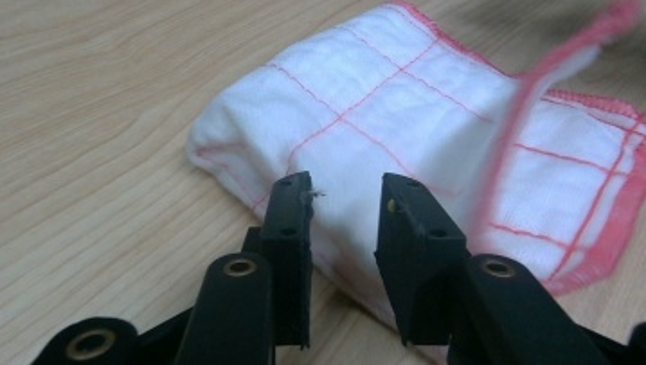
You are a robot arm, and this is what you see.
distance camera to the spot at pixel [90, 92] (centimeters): 17
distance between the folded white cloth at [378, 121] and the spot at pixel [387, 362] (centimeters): 8
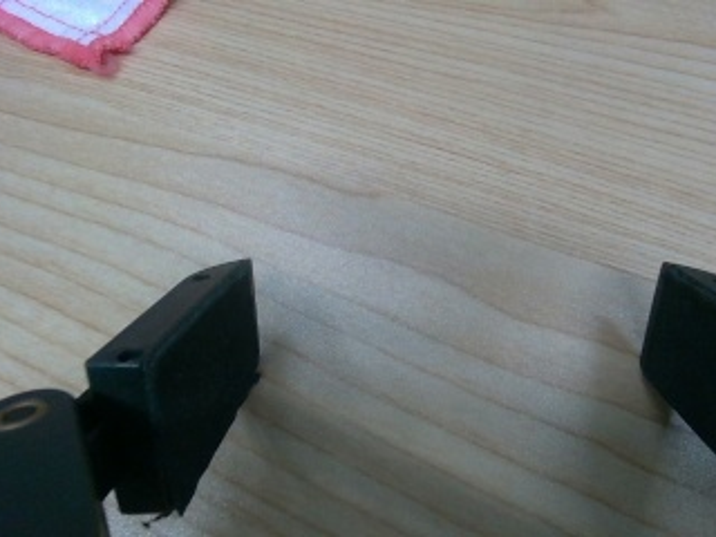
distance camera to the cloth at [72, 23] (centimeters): 15
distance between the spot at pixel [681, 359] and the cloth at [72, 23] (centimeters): 18
